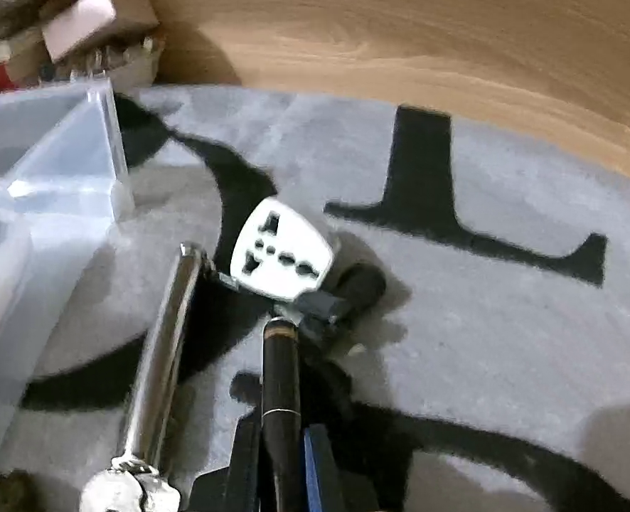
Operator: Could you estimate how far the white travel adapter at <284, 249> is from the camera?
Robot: ~7 in.
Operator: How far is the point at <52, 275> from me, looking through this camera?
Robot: ~7 in.
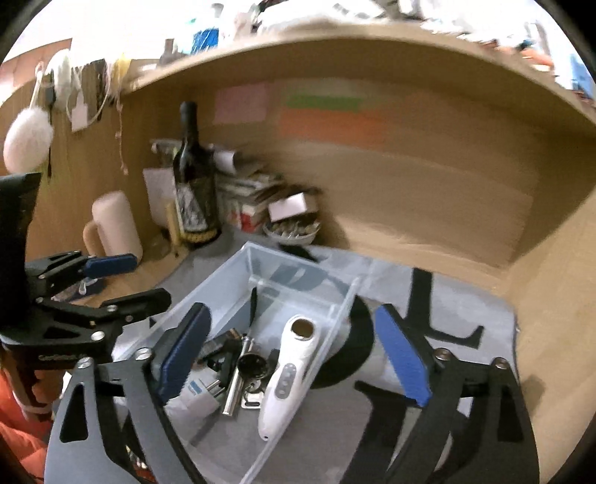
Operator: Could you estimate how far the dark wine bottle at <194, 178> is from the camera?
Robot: ~13 in.
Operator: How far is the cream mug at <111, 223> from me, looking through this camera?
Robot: ~13 in.
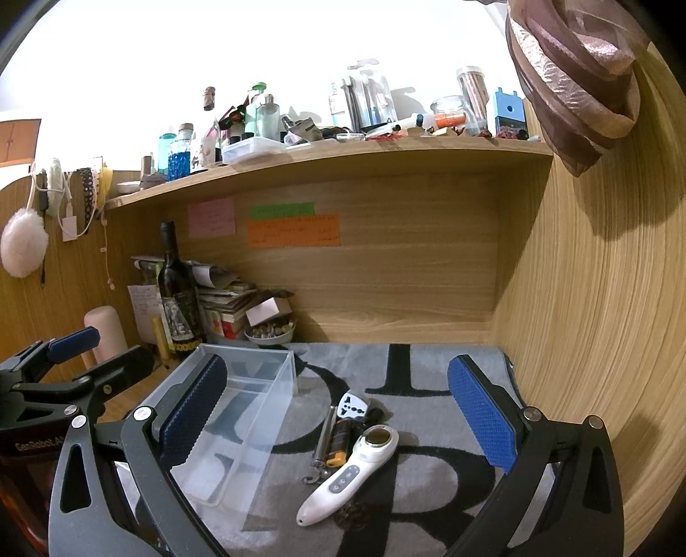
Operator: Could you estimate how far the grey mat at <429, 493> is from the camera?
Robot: ~8 in.
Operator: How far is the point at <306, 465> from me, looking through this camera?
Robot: ~10 in.
